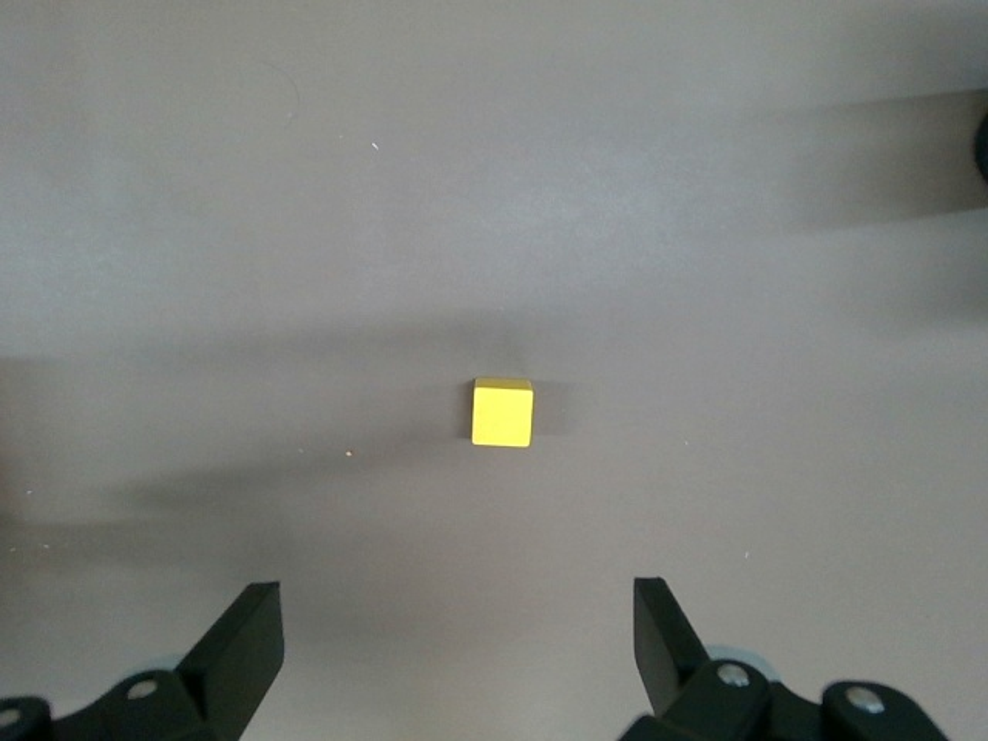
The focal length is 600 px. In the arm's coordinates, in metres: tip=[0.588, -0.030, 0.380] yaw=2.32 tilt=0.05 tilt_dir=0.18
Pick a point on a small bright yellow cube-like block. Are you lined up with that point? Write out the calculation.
Small bright yellow cube-like block: at (502, 400)
Where the gripper would land: (493, 372)
Error right in the image ≈ 0.008 m
Error up in the image ≈ -0.016 m
Image right, in the arm's axes = (cos(yaw), sin(yaw)) = (cos(2.32), sin(2.32)) = (-0.681, 0.732)
Image up, in the arm's axes = (-sin(yaw), cos(yaw)) = (-0.732, -0.681)
Move = error right × image right + error up × image up = 0.008 × (-0.681, 0.732) + (-0.016) × (-0.732, -0.681) = (0.006, 0.017) m
Target = tip + move = (0.588, -0.030) + (0.006, 0.017) = (0.594, -0.013) m
Length of the move = √(0.006² + 0.017²) = 0.018 m
Lined up (within 0.02 m)? 0.018 < 0.02, so yes
